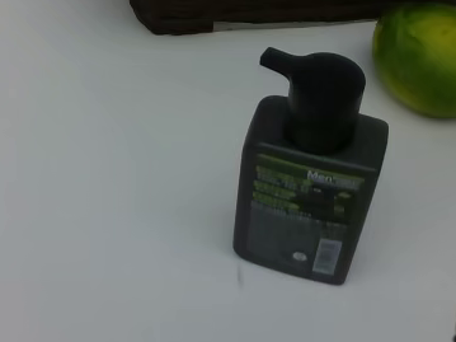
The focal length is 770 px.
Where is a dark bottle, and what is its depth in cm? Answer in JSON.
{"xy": [314, 154], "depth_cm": 34.7}
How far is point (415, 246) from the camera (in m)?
0.431
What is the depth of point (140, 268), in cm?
41.9
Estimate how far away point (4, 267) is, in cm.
41.8
